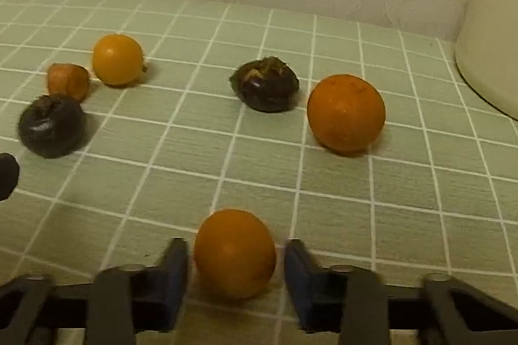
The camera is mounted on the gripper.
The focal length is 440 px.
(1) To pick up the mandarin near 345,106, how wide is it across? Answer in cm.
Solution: 4 cm
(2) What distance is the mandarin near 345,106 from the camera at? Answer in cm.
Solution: 22 cm
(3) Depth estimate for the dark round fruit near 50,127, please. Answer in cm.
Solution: 21 cm
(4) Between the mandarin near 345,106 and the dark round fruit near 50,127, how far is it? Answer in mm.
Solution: 152 mm
